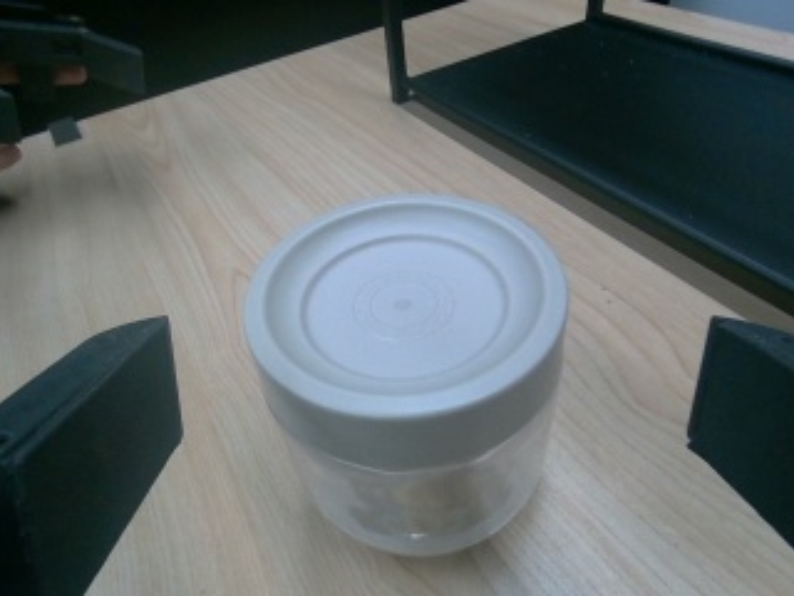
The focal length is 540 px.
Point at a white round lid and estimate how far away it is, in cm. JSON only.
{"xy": [408, 304], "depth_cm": 13.6}
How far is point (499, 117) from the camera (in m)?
0.347
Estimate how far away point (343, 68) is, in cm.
47.0
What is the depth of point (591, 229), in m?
0.273
